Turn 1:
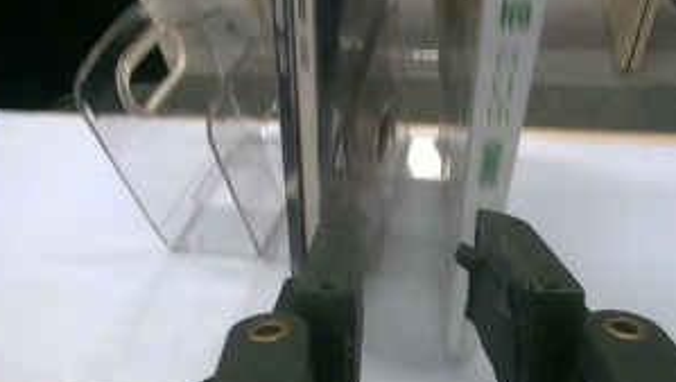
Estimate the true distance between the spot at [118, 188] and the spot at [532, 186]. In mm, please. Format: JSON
{"estimate_mm": 350}
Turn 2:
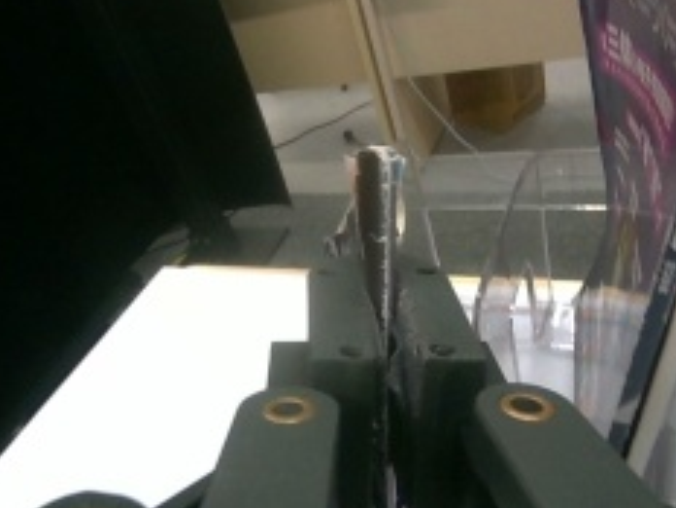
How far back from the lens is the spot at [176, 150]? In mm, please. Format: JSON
{"estimate_mm": 1590}
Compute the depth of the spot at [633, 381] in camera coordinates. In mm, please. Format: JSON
{"estimate_mm": 218}
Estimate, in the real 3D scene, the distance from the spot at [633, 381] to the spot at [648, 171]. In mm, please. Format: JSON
{"estimate_mm": 79}
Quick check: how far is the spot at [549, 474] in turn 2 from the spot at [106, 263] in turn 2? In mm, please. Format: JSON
{"estimate_mm": 1695}
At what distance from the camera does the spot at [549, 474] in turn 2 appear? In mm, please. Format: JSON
{"estimate_mm": 61}
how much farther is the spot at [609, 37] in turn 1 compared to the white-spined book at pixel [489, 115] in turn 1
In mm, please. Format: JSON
{"estimate_mm": 1528}
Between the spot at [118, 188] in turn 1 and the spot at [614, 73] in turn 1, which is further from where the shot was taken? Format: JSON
{"estimate": "spot at [614, 73] in turn 1"}
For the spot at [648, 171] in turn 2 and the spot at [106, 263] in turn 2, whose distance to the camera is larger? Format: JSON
{"estimate": "spot at [106, 263] in turn 2"}
